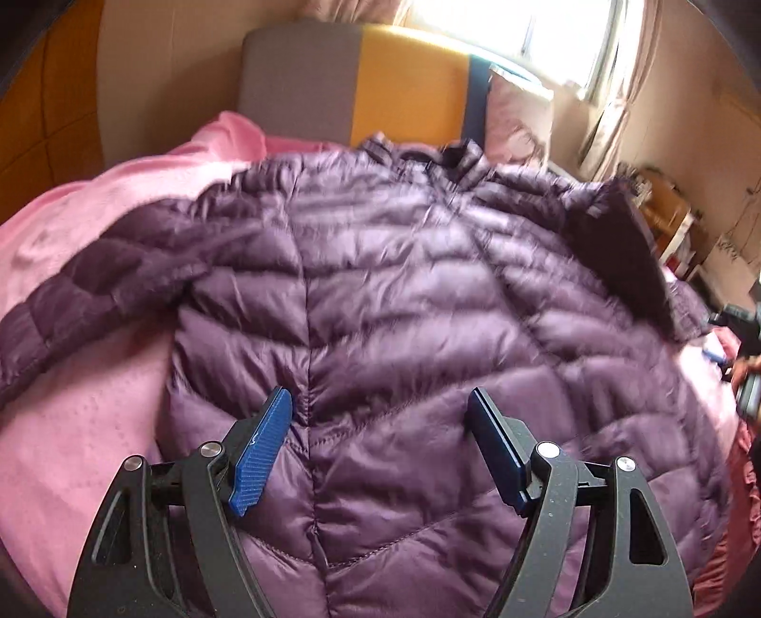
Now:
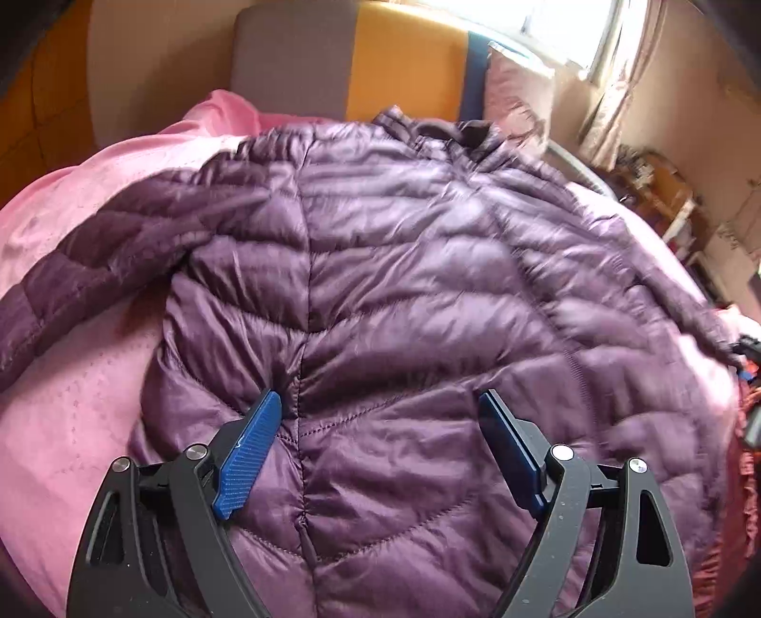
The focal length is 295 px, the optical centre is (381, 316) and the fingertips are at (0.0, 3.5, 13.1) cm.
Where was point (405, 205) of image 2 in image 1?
[390, 231]
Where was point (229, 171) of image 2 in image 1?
[223, 203]
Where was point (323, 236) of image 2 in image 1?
[315, 262]
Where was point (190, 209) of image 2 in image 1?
[188, 242]
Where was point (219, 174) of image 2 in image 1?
[214, 206]
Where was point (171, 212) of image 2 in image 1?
[171, 244]
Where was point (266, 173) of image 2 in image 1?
[257, 204]
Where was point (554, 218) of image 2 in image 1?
[530, 235]
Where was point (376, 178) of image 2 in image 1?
[362, 205]
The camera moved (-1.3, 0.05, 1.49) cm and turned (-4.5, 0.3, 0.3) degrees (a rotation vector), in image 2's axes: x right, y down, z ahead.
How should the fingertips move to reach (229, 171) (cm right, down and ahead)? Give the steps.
In image 1: (223, 203)
Lens distortion: too large to triangulate
Estimated depth ≈ 18.6 cm
Right of the camera ≈ -11.8 cm
Down from the camera ≈ -11.2 cm
Offset = (right, down, depth) - fingertips = (-11.8, -11.2, 18.6) - (0.0, 3.5, 13.1) = (-11.8, -14.7, 5.5) cm
Would the fingertips close on that exact spot? no
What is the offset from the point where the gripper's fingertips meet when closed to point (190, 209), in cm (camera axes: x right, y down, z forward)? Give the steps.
In image 1: (188, 242)
Lens distortion: too large to triangulate
Estimated depth ≈ 14.7 cm
Right of the camera ≈ -11.9 cm
Down from the camera ≈ -6.7 cm
Offset = (right, down, depth) - fingertips = (-11.9, -6.7, 14.7) - (0.0, 3.5, 13.1) = (-11.9, -10.2, 1.6) cm
Would the fingertips close on that exact spot? no
